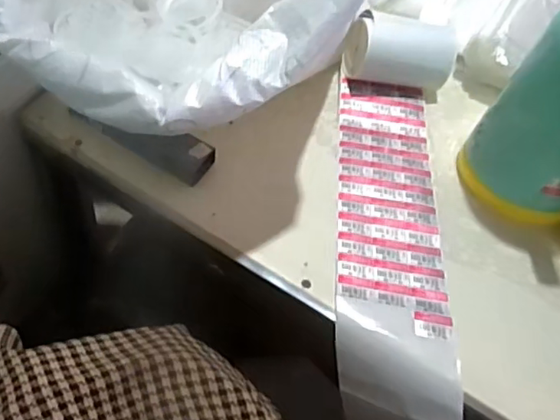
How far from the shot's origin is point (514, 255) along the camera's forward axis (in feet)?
2.111

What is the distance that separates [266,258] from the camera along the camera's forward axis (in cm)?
59.3

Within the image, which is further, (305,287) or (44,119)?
(44,119)

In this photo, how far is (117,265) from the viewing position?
42.80 inches

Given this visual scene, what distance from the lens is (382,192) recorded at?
0.665 metres

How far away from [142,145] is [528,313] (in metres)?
0.438

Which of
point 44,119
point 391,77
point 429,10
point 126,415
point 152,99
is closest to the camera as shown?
point 152,99

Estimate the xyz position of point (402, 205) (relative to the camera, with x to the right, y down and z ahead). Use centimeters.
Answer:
(13.0, -0.9, 65.9)

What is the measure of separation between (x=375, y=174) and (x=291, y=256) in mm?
158

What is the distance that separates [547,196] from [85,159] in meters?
0.515

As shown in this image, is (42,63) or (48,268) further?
(48,268)

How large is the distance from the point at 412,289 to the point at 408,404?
109mm

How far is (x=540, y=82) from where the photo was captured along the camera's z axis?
1.938 ft

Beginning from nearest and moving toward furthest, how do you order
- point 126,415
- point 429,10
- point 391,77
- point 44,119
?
point 126,415 < point 44,119 < point 391,77 < point 429,10

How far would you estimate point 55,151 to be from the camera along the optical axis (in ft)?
2.216

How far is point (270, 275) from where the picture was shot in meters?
0.582

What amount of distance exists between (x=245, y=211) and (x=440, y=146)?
0.869 feet

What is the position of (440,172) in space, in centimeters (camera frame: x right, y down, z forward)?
(18.0, -4.8, 69.7)

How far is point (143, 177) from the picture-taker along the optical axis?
0.631 meters

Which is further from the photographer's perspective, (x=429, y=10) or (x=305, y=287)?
(x=429, y=10)

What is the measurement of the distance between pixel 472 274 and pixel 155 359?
33.4cm

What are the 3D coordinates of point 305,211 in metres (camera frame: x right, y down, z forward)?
(0.022, -0.001, 0.637)

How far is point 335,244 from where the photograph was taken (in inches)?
24.21
